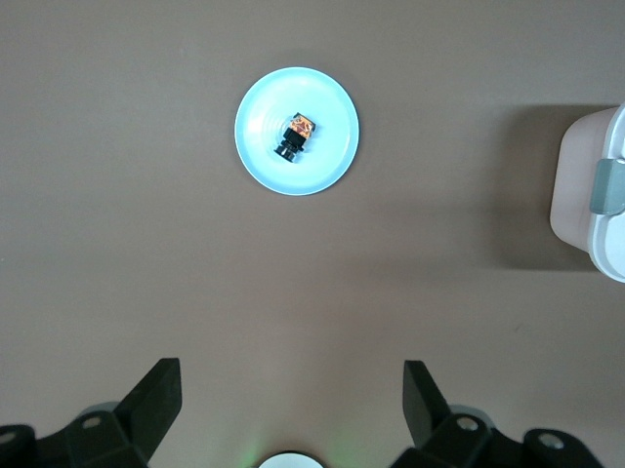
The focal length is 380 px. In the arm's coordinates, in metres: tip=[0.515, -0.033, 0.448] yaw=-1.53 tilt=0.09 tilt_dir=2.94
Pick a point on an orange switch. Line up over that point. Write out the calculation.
Orange switch: at (296, 136)
Where the gripper would land: (315, 226)
Error right in the image ≈ -0.024 m
Error up in the image ≈ 0.140 m
Image right, in the arm's axes = (cos(yaw), sin(yaw)) = (cos(-1.53), sin(-1.53)) = (0.041, -0.999)
Image up, in the arm's axes = (-sin(yaw), cos(yaw)) = (0.999, 0.041)
Move = error right × image right + error up × image up = -0.024 × (0.041, -0.999) + 0.140 × (0.999, 0.041) = (0.139, 0.030) m
Target = tip + move = (0.515, -0.033) + (0.139, 0.030) = (0.654, -0.003) m
Distance to move = √(0.139² + 0.030²) = 0.142 m
Lined up before moving (within 0.02 m)? 0.142 ≥ 0.02, so no
